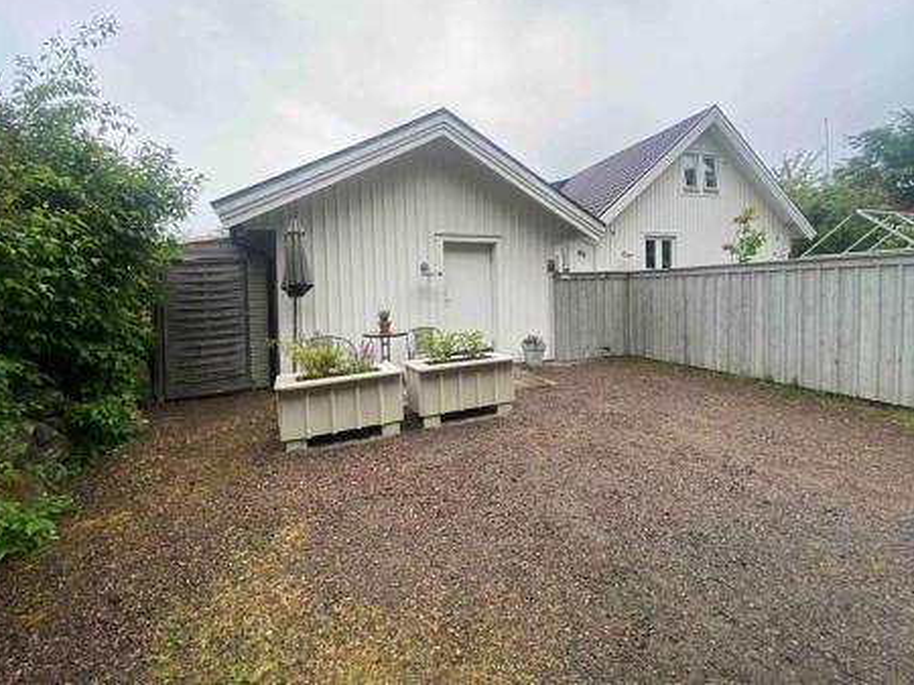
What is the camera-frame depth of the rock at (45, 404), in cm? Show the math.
Edges: (24, 401), (66, 401)
Real size across the line of sight: about 34.3 cm
Size in pixels = 66 - 24 = 42 px
Focal length: about 410 px
Depth = focal length * real size / size in pixels = 410 * 34.3 / 42 = 334.8 cm
